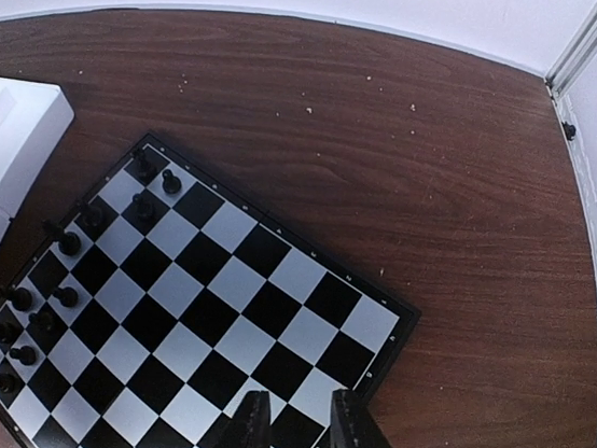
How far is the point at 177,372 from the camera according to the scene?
230mm

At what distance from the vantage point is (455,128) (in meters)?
0.359

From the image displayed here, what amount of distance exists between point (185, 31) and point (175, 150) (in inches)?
7.75

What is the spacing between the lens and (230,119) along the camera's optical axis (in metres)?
0.340

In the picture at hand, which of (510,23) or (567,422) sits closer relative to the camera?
(567,422)

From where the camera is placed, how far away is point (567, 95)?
0.436 m

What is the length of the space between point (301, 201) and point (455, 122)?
0.199 meters

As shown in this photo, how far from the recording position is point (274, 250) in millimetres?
272

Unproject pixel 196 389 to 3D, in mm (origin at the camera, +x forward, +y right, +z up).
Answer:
(226, -69, -113)

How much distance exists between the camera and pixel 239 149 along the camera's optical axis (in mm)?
326

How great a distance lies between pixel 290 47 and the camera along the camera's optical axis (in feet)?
1.279

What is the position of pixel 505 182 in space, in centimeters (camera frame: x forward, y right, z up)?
(33.6, 21.5, 4.1)

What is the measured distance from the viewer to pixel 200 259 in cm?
26.4

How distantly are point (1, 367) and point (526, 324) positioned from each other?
447mm

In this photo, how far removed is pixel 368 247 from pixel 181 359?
0.169 meters

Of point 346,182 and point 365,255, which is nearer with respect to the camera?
point 365,255

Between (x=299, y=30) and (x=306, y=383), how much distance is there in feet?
1.263

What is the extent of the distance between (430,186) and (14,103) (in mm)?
475

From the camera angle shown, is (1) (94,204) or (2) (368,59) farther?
(2) (368,59)

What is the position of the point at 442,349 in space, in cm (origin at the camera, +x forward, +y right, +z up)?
(26.5, 11.4, -10.0)

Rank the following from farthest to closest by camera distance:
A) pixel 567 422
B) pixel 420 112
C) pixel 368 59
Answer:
pixel 368 59 > pixel 420 112 > pixel 567 422

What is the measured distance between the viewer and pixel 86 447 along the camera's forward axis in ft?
0.651

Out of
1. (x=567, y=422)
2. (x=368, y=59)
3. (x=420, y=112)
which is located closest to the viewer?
(x=567, y=422)
